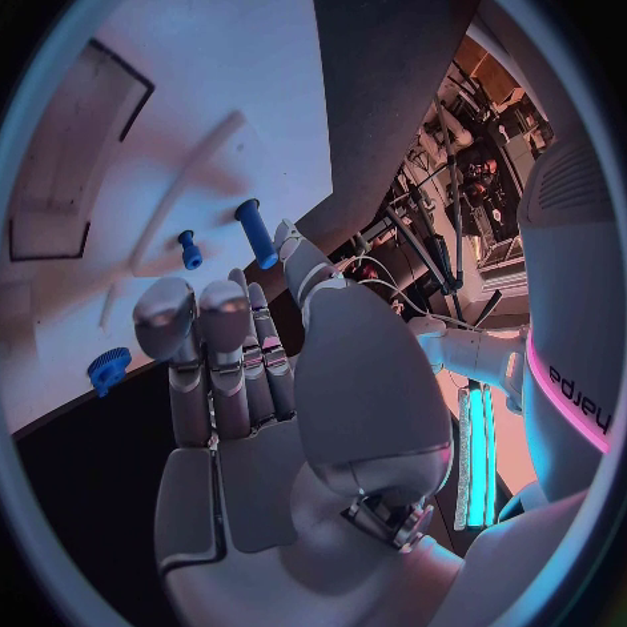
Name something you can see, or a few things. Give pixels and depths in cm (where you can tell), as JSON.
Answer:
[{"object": "blue gear", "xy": [109, 370]}, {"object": "blue peg", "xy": [254, 233], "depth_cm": 12.2}, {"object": "smaller blue pin", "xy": [191, 246], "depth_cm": 10.0}]

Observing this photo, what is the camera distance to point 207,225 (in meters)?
0.113

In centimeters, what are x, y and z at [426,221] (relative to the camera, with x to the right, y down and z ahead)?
(40.6, -26.2, 53.9)

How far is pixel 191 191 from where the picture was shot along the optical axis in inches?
3.14

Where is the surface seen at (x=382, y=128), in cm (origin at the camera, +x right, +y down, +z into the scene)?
(7.6, -16.0, 14.7)

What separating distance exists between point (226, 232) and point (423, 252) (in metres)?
0.594

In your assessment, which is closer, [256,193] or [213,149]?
[213,149]

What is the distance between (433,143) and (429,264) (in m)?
2.084

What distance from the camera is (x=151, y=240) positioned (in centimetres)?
8.2

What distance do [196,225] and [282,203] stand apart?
0.089 meters

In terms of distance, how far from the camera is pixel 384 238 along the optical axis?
1.374 m

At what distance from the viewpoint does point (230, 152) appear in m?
0.080

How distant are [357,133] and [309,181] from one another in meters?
0.063

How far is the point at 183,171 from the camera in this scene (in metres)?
0.068

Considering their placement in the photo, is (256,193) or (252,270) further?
(252,270)

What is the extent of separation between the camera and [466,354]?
332 millimetres

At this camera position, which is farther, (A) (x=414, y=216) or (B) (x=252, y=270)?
(A) (x=414, y=216)

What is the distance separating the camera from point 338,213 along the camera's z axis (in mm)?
316
